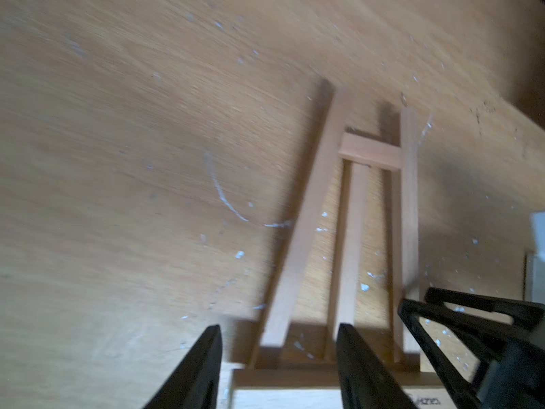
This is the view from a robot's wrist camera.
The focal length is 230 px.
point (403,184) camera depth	0.235 metres
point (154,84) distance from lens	0.191 metres
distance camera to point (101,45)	0.183 metres
